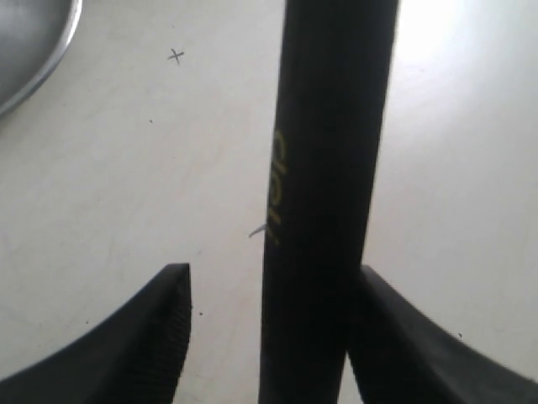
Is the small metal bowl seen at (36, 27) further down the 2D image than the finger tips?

no

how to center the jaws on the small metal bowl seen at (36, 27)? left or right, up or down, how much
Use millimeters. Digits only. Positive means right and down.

[-112, -71]

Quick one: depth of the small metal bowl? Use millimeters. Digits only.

199

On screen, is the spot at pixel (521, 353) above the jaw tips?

no

